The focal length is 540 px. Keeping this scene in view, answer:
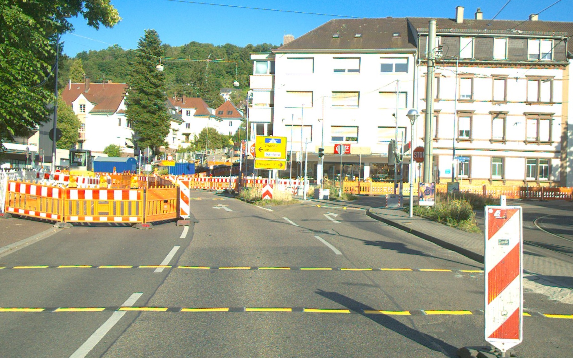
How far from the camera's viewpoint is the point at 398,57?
1895 inches

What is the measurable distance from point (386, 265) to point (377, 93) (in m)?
40.2

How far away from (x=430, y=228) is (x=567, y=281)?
25.2ft

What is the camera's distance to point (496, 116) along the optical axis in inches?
1872

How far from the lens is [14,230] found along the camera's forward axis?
13.5 meters

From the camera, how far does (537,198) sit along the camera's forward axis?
136 ft

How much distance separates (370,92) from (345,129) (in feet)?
12.7

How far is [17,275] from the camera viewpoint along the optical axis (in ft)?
26.8

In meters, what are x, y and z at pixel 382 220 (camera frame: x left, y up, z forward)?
(-3.42, -1.40, 19.29)

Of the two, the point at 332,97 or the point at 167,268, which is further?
the point at 332,97

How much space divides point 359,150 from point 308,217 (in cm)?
2806

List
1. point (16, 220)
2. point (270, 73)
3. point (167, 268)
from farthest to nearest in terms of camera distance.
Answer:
1. point (270, 73)
2. point (16, 220)
3. point (167, 268)

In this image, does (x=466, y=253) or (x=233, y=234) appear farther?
(x=233, y=234)

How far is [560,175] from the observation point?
47.4 m

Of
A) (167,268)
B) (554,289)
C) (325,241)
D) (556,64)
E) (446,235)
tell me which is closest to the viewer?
(554,289)

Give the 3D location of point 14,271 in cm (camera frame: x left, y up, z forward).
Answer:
(431, -140, 862)

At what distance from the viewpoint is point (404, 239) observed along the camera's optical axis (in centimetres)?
1321

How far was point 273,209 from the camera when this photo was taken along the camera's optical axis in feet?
75.8

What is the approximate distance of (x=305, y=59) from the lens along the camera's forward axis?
49636 millimetres

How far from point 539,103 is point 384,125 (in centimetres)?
1374

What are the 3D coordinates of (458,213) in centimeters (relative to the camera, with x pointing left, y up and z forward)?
(-558, -106, 1758)

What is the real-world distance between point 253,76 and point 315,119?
7232 millimetres

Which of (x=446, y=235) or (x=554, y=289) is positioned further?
(x=446, y=235)
